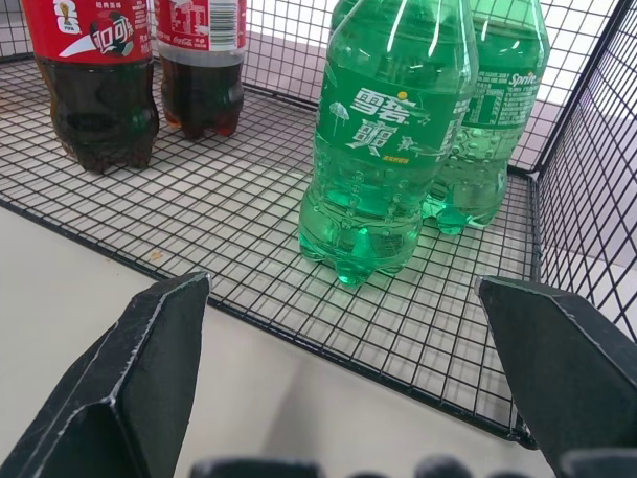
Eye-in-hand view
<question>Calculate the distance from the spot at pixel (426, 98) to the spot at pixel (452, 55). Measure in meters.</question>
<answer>0.018 m</answer>
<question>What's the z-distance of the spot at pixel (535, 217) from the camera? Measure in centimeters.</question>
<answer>30.9 cm</answer>
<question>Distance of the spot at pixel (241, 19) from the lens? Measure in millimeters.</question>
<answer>295 mm</answer>
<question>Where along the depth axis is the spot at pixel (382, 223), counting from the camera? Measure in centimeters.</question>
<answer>19.9 cm</answer>
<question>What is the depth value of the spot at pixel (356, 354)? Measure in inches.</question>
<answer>7.3 in</answer>
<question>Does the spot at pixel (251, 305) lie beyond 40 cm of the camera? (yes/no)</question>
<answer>No</answer>
